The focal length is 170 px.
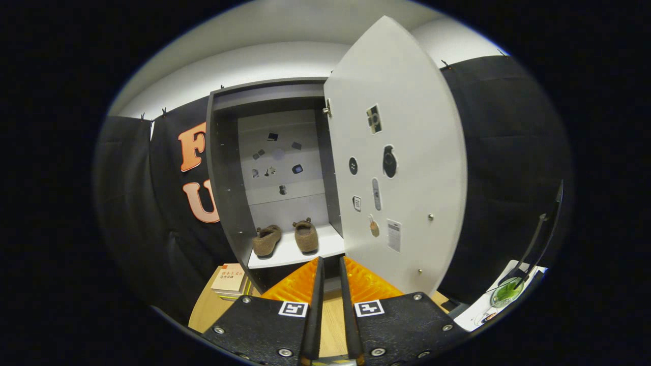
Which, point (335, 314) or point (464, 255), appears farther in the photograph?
point (464, 255)

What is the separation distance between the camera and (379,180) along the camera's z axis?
0.249 metres

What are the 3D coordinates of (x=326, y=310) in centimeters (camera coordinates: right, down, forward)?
(-1.4, 53.8, 48.0)

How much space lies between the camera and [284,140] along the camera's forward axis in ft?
2.164

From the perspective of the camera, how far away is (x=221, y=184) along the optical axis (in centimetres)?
39.1

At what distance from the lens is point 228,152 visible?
47.2 cm

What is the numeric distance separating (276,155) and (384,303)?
27.05 inches

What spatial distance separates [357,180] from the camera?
0.320 metres

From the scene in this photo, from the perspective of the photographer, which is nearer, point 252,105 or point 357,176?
point 357,176

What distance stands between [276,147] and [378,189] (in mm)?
538

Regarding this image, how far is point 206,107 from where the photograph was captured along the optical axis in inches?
26.86

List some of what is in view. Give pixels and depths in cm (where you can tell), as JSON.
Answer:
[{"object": "dark shoe cabinet", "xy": [224, 193], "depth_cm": 40.2}, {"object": "dark stand", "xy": [539, 239]}]

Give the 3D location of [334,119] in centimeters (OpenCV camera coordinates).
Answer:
(1.2, -19.2, 36.4)

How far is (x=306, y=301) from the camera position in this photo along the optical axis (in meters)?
0.072

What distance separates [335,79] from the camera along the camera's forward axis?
0.306m

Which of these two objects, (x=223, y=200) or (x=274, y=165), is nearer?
(x=223, y=200)

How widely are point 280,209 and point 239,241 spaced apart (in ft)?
0.889

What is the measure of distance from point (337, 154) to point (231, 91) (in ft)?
1.269
